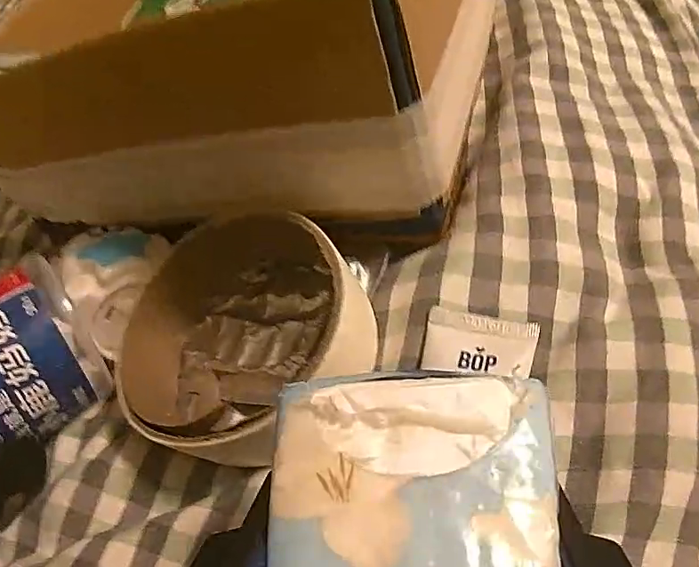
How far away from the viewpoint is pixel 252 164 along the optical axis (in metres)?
0.176

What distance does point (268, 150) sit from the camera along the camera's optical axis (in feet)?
0.553

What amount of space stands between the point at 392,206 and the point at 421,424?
0.340 ft

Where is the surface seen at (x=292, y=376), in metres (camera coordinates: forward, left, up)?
(0.172, 0.018, -0.029)

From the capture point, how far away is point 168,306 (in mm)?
191

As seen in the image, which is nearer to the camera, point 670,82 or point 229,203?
point 229,203

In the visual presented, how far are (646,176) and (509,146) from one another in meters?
0.056

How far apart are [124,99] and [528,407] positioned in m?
0.149

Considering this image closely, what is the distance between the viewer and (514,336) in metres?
0.156

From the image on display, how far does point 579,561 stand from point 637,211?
0.148 metres

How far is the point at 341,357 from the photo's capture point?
0.485ft

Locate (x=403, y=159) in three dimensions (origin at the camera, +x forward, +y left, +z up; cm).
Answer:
(16.4, -1.6, 3.8)

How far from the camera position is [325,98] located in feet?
0.479

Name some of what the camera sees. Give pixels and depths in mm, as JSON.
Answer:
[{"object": "white tube", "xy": [481, 346], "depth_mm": 155}, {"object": "box", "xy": [254, 79], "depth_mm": 145}, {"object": "round paper bowl", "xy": [245, 337], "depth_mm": 192}]

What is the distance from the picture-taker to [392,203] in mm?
180

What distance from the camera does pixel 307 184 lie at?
179mm

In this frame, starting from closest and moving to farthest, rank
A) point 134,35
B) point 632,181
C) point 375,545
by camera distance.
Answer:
point 375,545
point 134,35
point 632,181

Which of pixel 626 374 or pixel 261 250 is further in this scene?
pixel 261 250
